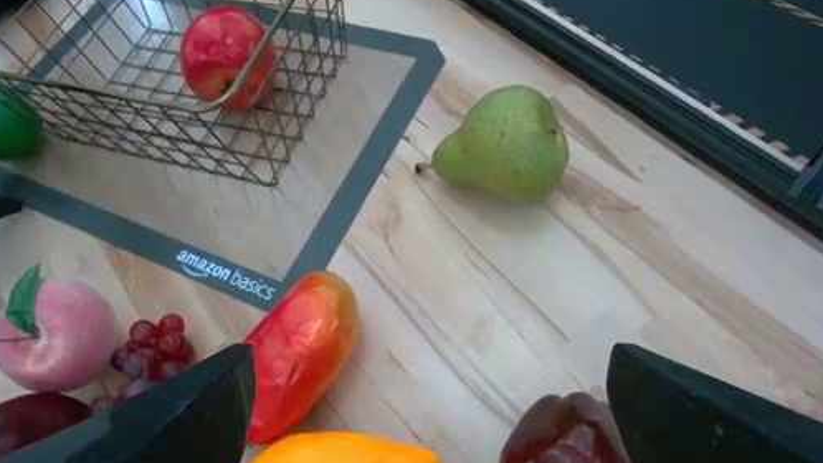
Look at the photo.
- Were the photo reflected across its vertical midline, where would the red fruit near (225, 32) end up, left or right?
= right
- If the gripper slid straight sideways into the matte green pear, which side of the matte green pear, as the camera sees it, would take the hit, left or right?
= left
- If this image were mirrored left-to-right, would the red fruit near (225, 32) then be to the right or left of the matte green pear?
= right
